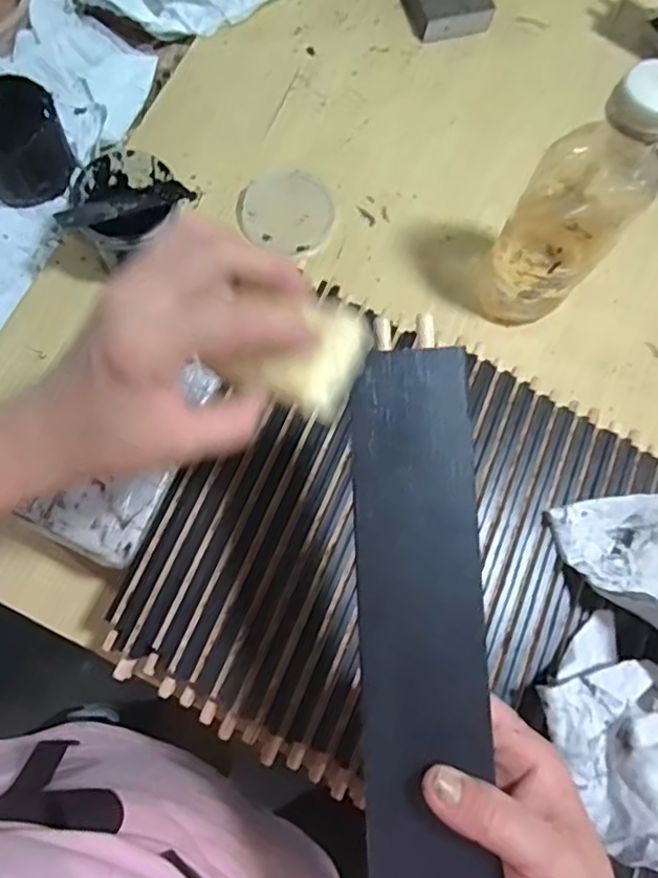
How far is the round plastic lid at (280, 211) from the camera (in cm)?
54.7
